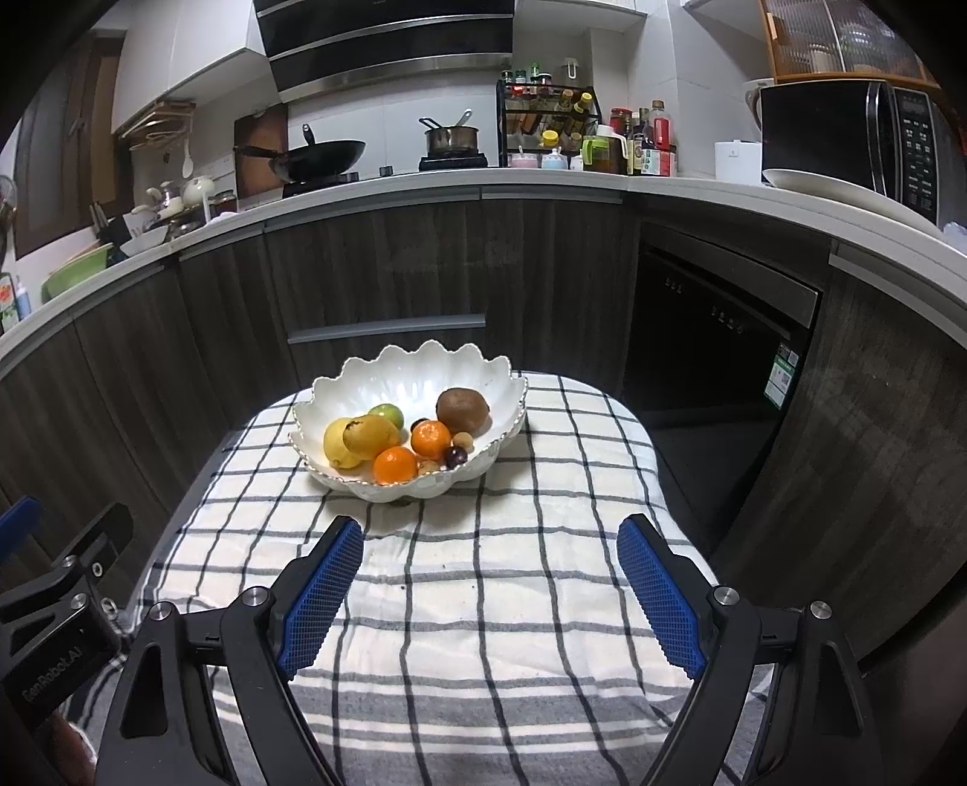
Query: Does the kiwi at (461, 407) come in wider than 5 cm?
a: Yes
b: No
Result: a
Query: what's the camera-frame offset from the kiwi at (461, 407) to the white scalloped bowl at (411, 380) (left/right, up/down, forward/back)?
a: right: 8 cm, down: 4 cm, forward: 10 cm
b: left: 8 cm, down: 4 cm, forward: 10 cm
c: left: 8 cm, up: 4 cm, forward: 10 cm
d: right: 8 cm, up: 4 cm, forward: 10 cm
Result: c
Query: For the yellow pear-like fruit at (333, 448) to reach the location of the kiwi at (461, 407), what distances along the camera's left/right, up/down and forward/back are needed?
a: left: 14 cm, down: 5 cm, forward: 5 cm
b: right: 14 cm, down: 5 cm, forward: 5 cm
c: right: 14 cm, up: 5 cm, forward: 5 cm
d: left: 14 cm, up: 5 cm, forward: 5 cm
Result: c
